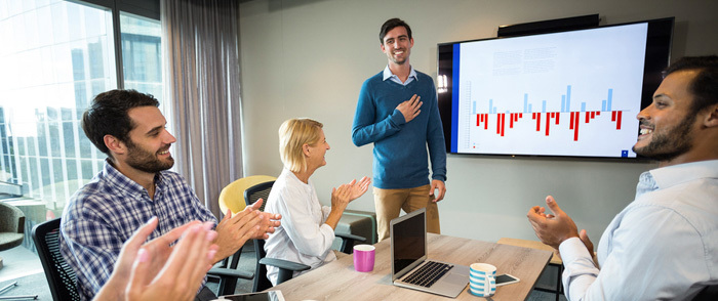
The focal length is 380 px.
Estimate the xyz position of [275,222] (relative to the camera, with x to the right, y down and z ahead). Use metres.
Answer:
(-0.33, 0.29, 1.50)

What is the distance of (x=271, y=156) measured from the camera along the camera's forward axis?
4.41 m

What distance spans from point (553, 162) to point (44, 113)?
13.3 feet

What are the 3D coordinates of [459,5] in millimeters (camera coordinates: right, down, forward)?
(846, -1228, 3195)

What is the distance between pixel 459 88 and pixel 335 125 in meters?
1.35

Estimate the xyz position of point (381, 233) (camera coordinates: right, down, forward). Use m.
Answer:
(0.14, 0.51, 2.32)

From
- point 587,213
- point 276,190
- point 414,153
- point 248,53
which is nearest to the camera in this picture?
point 276,190

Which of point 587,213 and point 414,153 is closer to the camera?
point 414,153

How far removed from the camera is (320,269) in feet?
4.75

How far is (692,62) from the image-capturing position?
1.06m

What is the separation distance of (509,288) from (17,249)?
3612 millimetres

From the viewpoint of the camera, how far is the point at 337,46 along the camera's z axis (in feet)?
12.5

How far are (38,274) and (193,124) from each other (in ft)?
5.85

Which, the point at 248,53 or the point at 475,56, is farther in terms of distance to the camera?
the point at 248,53

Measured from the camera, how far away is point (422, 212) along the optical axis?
1.51m

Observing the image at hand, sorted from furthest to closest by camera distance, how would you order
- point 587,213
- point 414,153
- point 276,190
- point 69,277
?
point 587,213
point 414,153
point 276,190
point 69,277

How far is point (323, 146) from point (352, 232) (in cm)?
157

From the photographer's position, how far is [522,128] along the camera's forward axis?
2945 millimetres

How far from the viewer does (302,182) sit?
1.86 m

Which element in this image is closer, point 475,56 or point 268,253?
point 268,253

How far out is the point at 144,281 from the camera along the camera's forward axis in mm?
649

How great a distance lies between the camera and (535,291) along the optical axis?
2887mm

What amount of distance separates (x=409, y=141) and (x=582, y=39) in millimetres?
1510
